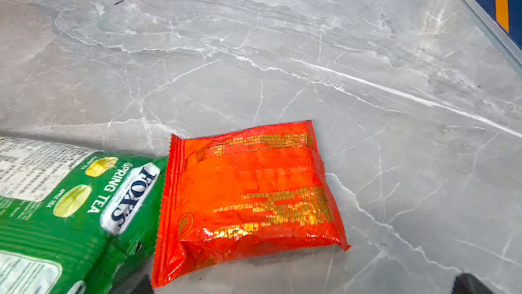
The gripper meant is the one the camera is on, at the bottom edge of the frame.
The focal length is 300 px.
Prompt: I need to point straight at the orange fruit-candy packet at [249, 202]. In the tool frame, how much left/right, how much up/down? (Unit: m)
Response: 0.029m left, then 0.022m down

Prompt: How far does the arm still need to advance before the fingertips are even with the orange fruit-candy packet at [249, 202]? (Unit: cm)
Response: 6.4cm

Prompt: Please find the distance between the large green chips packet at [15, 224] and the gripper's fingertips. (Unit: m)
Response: 0.143m

